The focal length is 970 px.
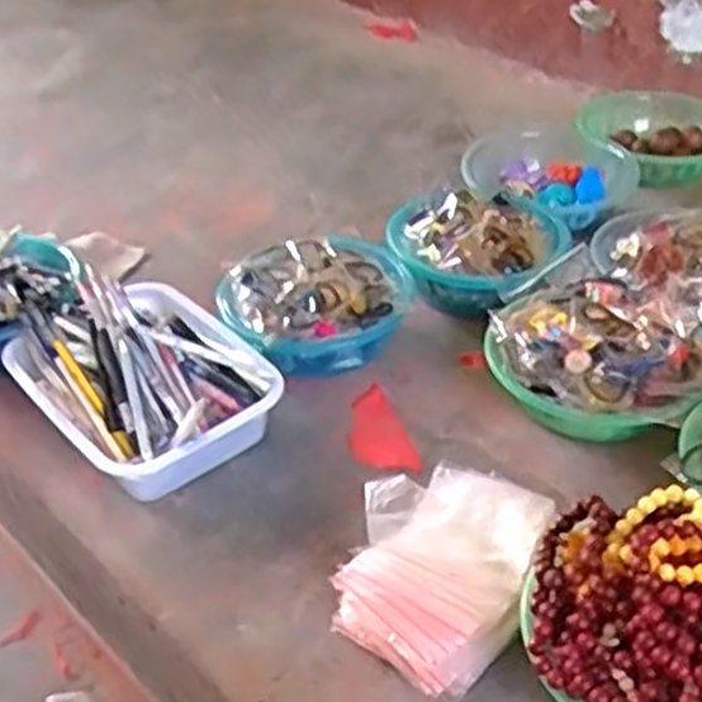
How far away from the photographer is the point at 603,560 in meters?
0.764

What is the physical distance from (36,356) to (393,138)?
77.6 centimetres

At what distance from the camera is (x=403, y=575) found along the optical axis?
2.699 feet

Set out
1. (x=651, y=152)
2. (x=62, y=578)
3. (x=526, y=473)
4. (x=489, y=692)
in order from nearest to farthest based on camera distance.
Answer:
(x=489, y=692), (x=526, y=473), (x=62, y=578), (x=651, y=152)

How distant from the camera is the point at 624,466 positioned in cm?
101.9

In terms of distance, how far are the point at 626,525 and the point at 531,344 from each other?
0.286m

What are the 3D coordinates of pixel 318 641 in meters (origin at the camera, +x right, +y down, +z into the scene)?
(-0.029, 0.257, 0.851)

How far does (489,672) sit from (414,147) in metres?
1.035

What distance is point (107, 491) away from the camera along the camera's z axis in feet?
3.364

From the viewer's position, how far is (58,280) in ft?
3.988

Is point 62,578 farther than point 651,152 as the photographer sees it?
No

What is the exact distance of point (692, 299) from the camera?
1.065 meters

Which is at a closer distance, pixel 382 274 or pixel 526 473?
pixel 526 473

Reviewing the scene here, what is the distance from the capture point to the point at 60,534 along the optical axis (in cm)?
106.6

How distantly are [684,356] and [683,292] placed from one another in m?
0.091

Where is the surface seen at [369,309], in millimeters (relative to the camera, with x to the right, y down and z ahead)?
(21, -46, 1104)

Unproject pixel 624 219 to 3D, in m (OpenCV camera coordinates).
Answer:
(0.356, -0.171, 1.274)

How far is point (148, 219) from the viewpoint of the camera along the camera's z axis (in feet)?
4.911

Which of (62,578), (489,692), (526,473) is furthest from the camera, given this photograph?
(62,578)

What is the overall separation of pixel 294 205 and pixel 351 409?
49.2 centimetres

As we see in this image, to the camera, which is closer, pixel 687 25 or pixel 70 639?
pixel 70 639

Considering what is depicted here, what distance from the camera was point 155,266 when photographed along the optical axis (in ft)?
4.564

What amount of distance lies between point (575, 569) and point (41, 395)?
1.924ft
